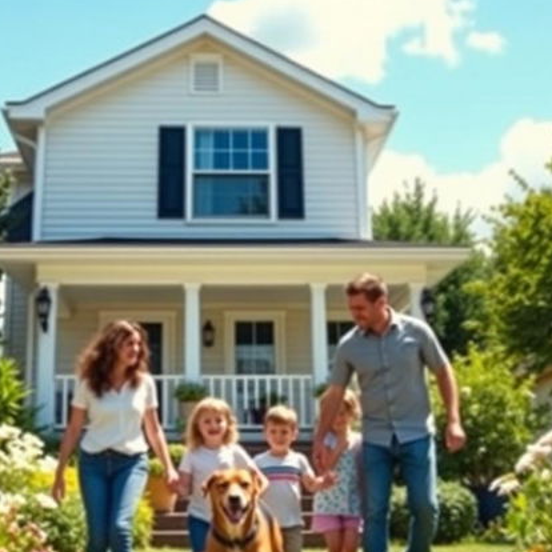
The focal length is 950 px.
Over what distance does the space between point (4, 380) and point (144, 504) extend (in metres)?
2.96

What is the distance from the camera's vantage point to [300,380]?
47.8ft

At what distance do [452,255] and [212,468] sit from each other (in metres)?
9.57

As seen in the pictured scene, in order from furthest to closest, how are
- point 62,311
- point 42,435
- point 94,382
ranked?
point 62,311 → point 42,435 → point 94,382

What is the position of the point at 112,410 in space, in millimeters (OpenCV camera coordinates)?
(-897, 736, 5165)

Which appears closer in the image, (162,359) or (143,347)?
(143,347)

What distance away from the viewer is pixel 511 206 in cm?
1086

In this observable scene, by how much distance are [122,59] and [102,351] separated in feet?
38.0

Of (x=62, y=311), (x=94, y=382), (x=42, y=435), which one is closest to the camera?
(x=94, y=382)

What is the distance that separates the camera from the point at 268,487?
18.4 ft

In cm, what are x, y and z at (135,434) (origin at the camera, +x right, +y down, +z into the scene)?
(-78, 87, 520)

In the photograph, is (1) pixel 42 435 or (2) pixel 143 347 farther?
(1) pixel 42 435

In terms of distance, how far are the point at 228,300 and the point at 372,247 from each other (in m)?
3.32

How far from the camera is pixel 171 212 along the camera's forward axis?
51.7 feet

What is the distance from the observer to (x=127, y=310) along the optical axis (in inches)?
654

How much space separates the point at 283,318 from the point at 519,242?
6.70 m

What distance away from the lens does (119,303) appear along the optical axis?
54.1 feet

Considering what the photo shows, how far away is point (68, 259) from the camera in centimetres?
1374

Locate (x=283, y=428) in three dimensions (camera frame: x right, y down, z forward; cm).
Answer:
(4, 90, 558)

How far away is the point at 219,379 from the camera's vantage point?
562 inches

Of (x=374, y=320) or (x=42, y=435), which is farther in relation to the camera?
(x=42, y=435)

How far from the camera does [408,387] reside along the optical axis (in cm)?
532

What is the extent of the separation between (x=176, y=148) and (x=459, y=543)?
842cm
